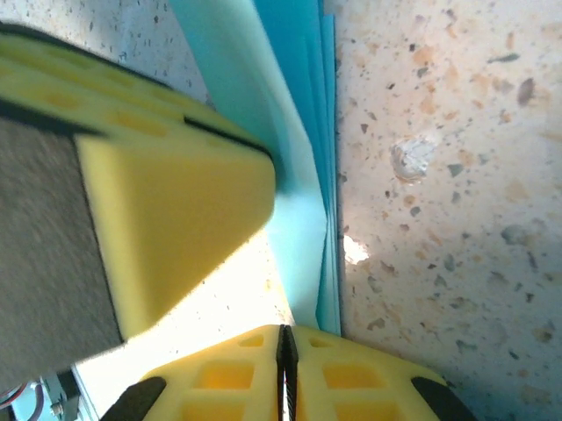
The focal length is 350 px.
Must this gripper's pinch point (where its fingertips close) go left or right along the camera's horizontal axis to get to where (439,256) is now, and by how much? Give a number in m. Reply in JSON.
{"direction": "right", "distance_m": 0.028}

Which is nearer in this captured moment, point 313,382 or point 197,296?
point 313,382

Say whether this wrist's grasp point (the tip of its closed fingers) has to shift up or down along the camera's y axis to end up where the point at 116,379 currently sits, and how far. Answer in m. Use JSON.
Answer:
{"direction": "down", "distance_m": 0.068}

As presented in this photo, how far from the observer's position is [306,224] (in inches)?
3.19

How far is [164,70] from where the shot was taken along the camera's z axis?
11.4 centimetres

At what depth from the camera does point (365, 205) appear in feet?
0.24

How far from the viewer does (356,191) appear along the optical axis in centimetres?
7.3

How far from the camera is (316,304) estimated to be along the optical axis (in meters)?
0.09

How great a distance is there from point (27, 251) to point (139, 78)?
0.06 metres

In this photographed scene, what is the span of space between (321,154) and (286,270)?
3.2cm

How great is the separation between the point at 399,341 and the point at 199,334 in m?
0.08

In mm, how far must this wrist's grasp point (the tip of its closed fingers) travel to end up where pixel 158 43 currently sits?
103

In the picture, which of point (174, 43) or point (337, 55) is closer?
point (337, 55)

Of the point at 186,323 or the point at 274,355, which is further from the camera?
the point at 186,323

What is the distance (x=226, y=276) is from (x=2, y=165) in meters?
0.08

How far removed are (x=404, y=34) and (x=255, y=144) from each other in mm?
37

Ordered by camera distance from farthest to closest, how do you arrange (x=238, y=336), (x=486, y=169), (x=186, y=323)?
1. (x=186, y=323)
2. (x=238, y=336)
3. (x=486, y=169)

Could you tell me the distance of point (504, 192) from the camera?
55 millimetres

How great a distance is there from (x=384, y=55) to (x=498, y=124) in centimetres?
2.4

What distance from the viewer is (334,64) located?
0.07 meters

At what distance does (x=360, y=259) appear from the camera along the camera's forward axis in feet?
0.25

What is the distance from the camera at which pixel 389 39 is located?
0.06 metres

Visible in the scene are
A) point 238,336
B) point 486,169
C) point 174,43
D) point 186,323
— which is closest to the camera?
point 486,169

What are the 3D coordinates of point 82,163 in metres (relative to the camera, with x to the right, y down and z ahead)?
(-0.026, -0.006, 0.044)

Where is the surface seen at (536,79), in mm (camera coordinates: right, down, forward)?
(37, -20, 50)

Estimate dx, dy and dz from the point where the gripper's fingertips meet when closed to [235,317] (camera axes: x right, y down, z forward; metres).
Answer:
(-0.017, -0.001, 0.019)

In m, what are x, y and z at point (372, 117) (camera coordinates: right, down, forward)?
(0.018, -0.019, 0.068)
